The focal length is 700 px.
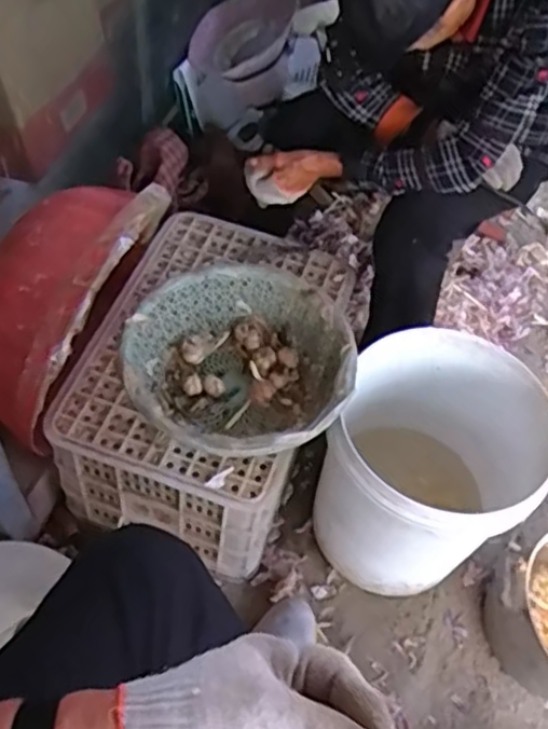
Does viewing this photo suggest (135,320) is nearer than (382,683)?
Yes

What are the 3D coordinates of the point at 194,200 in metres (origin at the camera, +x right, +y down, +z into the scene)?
(-0.187, -0.385, 1.677)

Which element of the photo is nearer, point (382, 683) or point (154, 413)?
point (154, 413)

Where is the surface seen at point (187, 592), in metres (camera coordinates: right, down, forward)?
(-0.090, 0.235, 0.707)

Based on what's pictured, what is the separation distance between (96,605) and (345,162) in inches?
35.60

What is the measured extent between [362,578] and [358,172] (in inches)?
28.94

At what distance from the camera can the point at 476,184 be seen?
1240 millimetres

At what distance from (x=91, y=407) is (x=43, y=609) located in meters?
0.495

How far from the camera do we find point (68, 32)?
54.37 inches

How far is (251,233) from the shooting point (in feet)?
4.737

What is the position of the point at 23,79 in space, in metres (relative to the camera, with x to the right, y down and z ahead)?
(-0.445, -0.504, 1.270)

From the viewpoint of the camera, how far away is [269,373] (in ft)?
3.757

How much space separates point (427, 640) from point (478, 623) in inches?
4.72

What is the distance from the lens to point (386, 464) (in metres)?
1.307

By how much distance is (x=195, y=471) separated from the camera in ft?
3.484

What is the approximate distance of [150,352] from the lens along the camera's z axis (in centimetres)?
113.4

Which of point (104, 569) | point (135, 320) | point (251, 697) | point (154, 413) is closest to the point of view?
point (251, 697)

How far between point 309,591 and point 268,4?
1456 millimetres

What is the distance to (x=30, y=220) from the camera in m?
1.181

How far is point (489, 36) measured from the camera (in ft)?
3.928

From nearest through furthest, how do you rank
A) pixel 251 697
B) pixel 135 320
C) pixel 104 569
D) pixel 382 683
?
pixel 251 697
pixel 104 569
pixel 135 320
pixel 382 683

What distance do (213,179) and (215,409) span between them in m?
0.794

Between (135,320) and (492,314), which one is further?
(492,314)
